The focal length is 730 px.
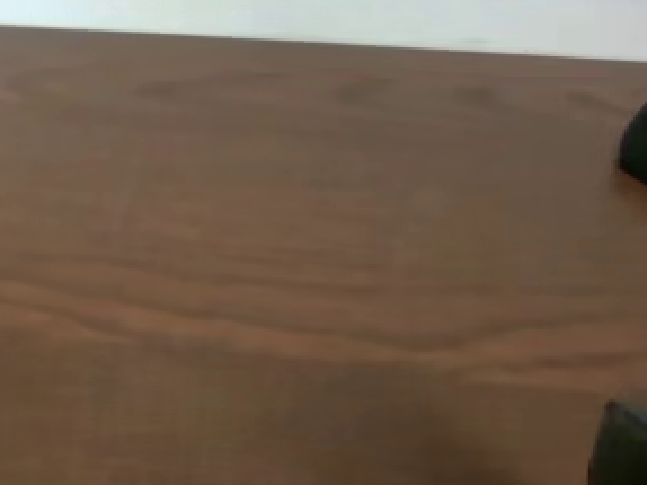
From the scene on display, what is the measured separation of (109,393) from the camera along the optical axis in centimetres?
29.5

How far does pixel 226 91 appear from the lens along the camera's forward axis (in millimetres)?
515

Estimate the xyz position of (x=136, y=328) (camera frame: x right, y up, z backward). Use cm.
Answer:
(-8.5, -3.9, -32.5)

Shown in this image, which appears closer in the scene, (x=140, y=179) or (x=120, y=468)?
(x=120, y=468)

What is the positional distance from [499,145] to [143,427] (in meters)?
0.297

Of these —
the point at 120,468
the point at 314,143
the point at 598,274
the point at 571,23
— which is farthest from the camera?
the point at 571,23

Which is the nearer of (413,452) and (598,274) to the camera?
(413,452)

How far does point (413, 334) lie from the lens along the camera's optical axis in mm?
338

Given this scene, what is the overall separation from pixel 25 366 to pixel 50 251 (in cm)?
7.8

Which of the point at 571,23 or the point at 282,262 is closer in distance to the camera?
the point at 282,262

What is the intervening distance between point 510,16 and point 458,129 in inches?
5.43

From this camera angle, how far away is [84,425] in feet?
0.924

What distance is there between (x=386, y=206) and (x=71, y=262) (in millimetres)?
174

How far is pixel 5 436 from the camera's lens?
0.273 meters

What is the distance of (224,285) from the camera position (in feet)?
1.157

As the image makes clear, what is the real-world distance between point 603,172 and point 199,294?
26.1cm

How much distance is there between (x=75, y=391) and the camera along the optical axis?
0.961 feet

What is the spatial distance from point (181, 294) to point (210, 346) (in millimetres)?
37

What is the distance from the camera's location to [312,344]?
12.92 inches

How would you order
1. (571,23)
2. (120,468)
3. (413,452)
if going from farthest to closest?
1. (571,23)
2. (413,452)
3. (120,468)

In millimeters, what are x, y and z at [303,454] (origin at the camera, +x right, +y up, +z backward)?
(-9, -79, -282)

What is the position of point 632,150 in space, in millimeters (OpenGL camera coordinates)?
(186, 57, -472)

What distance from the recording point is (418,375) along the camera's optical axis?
31.9 cm
